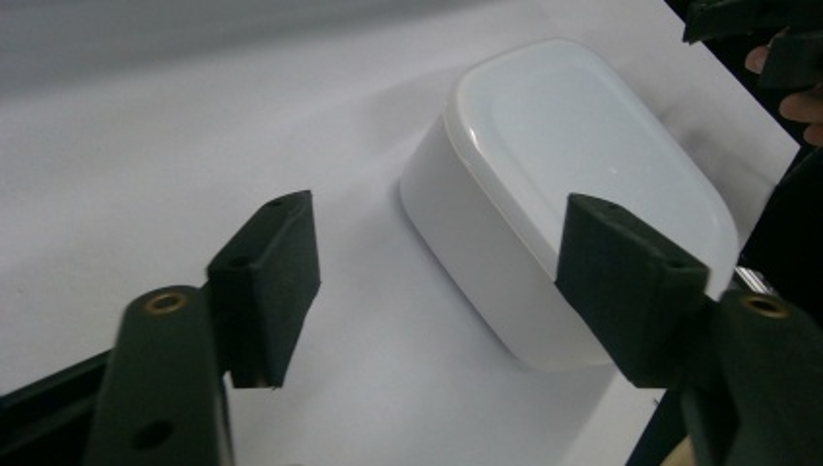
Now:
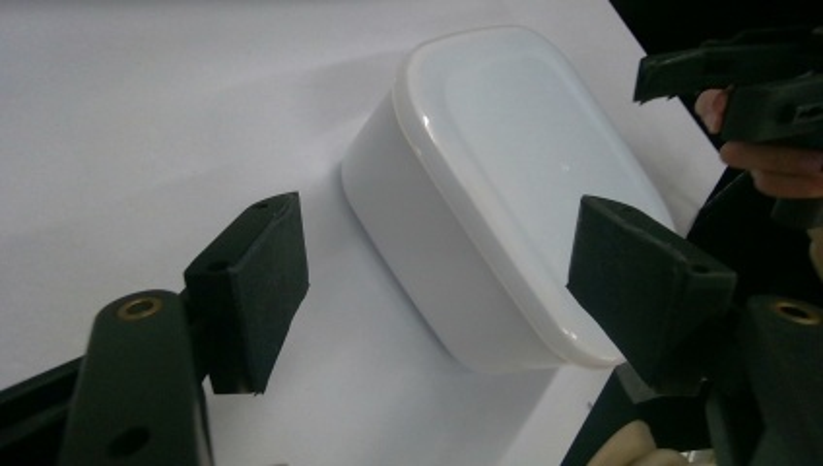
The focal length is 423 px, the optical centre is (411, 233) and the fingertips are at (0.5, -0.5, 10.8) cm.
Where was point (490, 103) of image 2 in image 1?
[533, 114]
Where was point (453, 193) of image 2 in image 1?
[503, 200]
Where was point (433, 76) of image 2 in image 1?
[481, 95]
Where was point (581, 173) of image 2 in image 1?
[629, 175]
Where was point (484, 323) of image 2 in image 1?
[541, 321]
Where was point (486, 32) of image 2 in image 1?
[528, 47]
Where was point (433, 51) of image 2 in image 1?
[481, 73]
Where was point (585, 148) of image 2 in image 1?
[633, 150]
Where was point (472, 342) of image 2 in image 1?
[531, 341]
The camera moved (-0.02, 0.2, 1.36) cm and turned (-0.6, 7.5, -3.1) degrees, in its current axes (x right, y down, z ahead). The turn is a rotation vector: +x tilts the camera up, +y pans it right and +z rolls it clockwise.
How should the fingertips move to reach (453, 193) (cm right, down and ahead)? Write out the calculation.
Same point in image 1: (503, 200)
Lens distortion: small
With the camera's turn undone = (503, 200) rotated by (0.6, -7.5, 3.1) degrees = (448, 200)
Disparity in y = 200 - 193 = 7 px, too small to triangulate
Estimated depth ≈ 12.8 cm
Right of the camera = (x - centre x) * depth / focal length = (453 - 411) * 12.8 / 423 = 1.3 cm
Down from the camera = (y - centre y) * depth / focal length = (193 - 233) * 12.8 / 423 = -1.2 cm
Offset = (right, down, depth) - fingertips = (1.3, -1.2, 12.8) - (0.5, -0.5, 10.8) = (0.8, -0.7, 2.0) cm
Between the fingers? no
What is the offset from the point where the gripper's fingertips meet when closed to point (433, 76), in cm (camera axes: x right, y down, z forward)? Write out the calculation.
Same point in image 1: (481, 95)
Lens distortion: small
With the camera's turn undone = (481, 95) rotated by (0.6, -7.5, 3.1) degrees = (433, 95)
Disparity in y = 95 - 76 = 19 px
Pixels from centre = 95 - 233 = -138 px
Depth = (focal length * move down - pixels from centre * move ahead) / disparity = (423 * 0.2 - (-138) * 1.36) / 19 = (84.6 - (-187.68)) / 19 = 272.28 / 19 = 14.3 cm
Right of the camera = (x - centre x) * depth / focal length = (433 - 411) * 14.3 / 423 = 0.7 cm
Down from the camera = (y - centre y) * depth / focal length = (76 - 233) * 14.3 / 423 = -5.3 cm
Offset = (right, down, depth) - fingertips = (0.7, -5.3, 14.3) - (0.5, -0.5, 10.8) = (0.2, -4.8, 3.5) cm
Between the fingers? no
